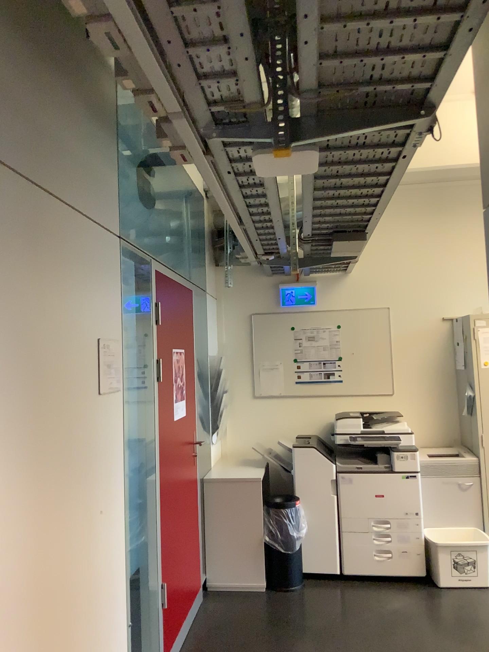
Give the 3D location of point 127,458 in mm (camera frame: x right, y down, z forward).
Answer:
(-562, 676, 2625)

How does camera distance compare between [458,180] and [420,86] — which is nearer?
[420,86]

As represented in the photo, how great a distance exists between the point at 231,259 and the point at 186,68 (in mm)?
3439

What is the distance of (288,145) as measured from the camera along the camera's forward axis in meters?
1.71

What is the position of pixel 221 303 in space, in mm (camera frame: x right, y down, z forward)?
(-195, -141, 4836)

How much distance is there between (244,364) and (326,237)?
5.48ft

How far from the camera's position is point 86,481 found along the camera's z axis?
74.7 inches

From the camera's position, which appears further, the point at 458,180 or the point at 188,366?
the point at 458,180

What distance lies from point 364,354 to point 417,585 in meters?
1.81

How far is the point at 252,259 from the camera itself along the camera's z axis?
407cm

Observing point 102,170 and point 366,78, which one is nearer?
point 366,78

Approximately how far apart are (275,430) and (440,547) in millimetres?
1584

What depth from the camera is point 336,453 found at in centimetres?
411

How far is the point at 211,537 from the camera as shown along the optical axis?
385 centimetres

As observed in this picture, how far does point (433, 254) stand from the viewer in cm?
466

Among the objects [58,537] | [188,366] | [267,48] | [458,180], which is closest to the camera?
[267,48]

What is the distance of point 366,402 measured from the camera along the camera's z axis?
15.2ft

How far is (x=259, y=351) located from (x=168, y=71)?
3.56m

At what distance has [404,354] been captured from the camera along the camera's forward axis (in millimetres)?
4637

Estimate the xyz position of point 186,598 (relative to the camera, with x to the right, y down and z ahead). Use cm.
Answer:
(-33, 162, 314)

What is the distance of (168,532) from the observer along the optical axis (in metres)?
2.96

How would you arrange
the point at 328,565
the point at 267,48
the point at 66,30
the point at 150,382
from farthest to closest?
the point at 328,565, the point at 150,382, the point at 66,30, the point at 267,48

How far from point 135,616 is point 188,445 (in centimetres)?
124
